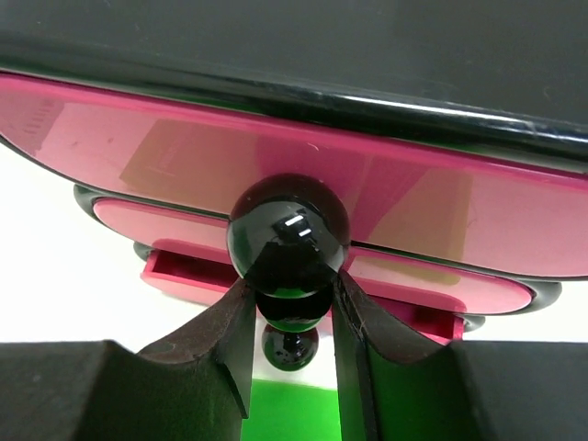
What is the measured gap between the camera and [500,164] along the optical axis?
7.8 centimetres

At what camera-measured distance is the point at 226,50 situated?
7.6 centimetres

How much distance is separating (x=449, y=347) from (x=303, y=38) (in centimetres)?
6.8

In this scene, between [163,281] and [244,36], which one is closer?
[244,36]

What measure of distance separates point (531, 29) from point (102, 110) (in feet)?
0.329

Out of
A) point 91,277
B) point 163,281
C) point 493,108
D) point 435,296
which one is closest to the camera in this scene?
point 493,108

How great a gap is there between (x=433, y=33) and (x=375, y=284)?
104 millimetres

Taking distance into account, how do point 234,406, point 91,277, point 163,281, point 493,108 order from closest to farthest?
point 493,108, point 234,406, point 163,281, point 91,277

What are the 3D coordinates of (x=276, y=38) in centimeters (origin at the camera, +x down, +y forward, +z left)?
(-4.0, 7.8, 0.5)

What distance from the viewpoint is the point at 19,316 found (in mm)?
227

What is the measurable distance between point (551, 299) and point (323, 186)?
4.32 inches

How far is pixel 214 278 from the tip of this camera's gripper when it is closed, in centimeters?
5.0

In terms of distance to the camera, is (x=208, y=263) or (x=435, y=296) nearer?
(x=435, y=296)

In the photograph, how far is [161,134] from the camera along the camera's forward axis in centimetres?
9.0

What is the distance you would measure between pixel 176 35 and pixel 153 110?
0.68 inches

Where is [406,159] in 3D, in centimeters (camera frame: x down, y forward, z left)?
(-1.4, 8.1, -2.4)

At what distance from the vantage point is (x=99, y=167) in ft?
0.359

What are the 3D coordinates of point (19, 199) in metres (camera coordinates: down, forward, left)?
(-0.017, 0.262, 0.205)

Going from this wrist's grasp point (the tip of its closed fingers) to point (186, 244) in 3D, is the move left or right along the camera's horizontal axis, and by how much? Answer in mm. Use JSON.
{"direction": "left", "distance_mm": 47}

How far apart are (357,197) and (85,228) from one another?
0.744 ft

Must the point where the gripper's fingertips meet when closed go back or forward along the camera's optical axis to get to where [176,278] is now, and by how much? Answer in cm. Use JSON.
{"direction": "forward", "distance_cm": 2.9}

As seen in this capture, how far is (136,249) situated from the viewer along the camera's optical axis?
0.184 meters

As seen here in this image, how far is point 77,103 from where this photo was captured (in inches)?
3.34

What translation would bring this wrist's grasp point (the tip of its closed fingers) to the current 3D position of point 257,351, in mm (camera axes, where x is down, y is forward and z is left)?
(53, 66, 22)

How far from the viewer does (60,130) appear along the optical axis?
0.095 meters

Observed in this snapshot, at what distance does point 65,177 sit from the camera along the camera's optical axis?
118mm
